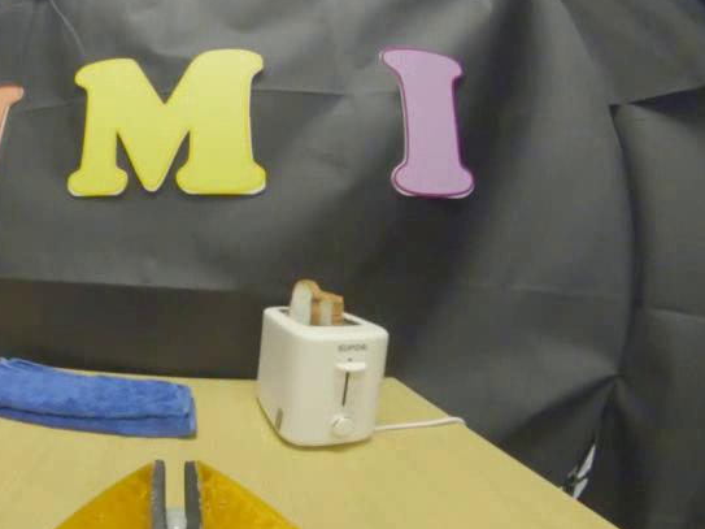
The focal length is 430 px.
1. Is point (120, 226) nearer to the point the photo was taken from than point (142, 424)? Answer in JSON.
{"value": false}
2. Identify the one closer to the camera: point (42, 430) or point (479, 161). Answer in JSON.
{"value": "point (42, 430)"}
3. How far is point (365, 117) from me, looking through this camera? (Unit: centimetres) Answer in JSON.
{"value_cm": 71.8}
